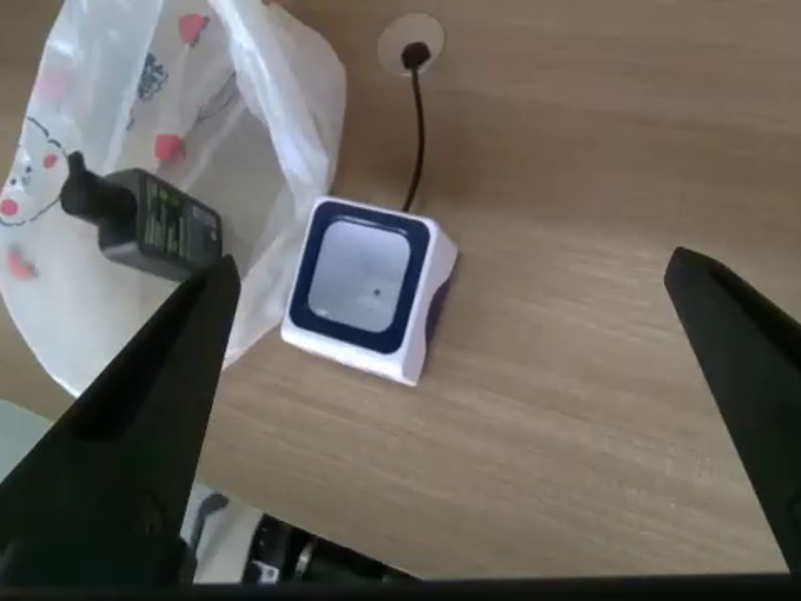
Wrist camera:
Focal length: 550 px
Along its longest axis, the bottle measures 0.130m.
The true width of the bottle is 0.067m.
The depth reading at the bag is 0.481m.
